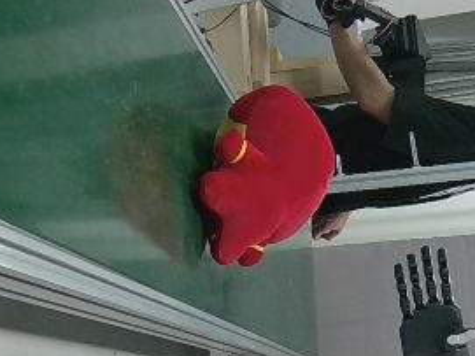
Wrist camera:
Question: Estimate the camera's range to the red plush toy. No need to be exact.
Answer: Approx. 738mm.

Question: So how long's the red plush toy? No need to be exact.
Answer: Approx. 173mm.

